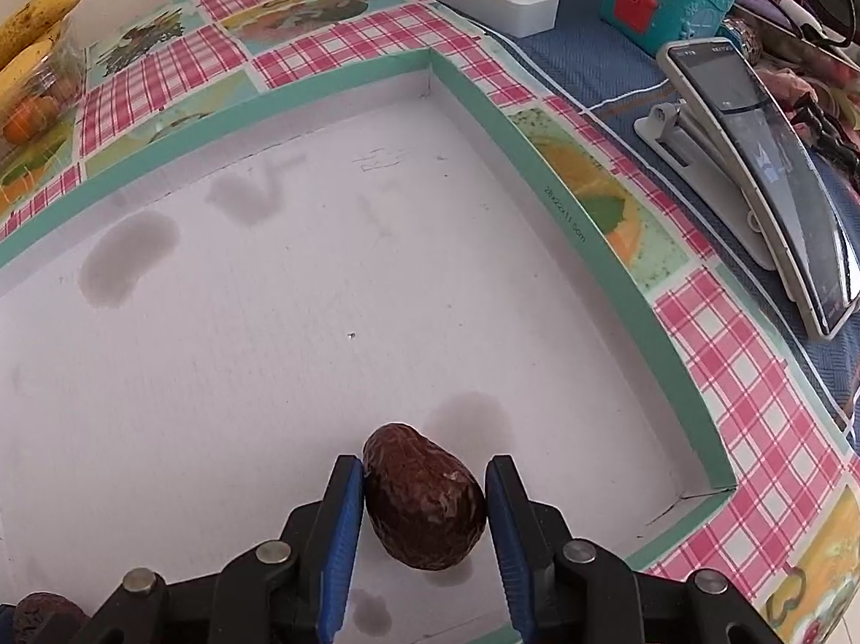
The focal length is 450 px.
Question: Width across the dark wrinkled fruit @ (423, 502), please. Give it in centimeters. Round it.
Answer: About 4cm

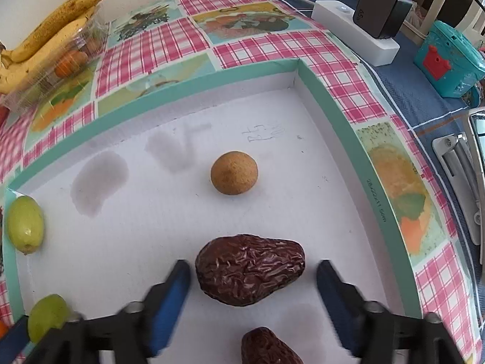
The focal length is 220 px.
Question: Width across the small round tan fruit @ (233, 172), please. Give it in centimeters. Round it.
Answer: About 3cm

